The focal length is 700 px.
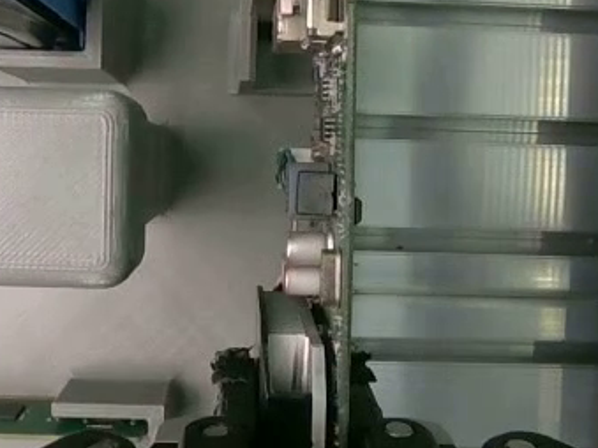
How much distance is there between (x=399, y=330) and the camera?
25.3cm

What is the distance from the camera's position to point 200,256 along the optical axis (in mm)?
240

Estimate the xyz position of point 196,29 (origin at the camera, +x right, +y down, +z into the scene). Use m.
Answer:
(-0.035, -0.067, 0.232)

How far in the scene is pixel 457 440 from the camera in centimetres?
25.9

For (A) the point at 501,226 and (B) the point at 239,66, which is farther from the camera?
(A) the point at 501,226

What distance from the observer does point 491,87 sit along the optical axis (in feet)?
0.806

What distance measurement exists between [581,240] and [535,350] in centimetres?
4.2

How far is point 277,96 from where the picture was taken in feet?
0.769

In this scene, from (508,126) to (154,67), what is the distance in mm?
125

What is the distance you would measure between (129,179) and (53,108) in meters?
0.015

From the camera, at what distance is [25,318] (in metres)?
0.236

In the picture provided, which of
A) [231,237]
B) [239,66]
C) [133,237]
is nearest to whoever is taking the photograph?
[133,237]

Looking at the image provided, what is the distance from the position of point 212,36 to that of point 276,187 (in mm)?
56

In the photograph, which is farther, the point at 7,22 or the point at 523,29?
the point at 523,29

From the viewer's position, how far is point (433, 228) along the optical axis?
250 mm

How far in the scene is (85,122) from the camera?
0.312ft

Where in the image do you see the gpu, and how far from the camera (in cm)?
(318,186), 13.7 cm

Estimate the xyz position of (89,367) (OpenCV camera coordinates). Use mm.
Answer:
(-73, 50, 240)
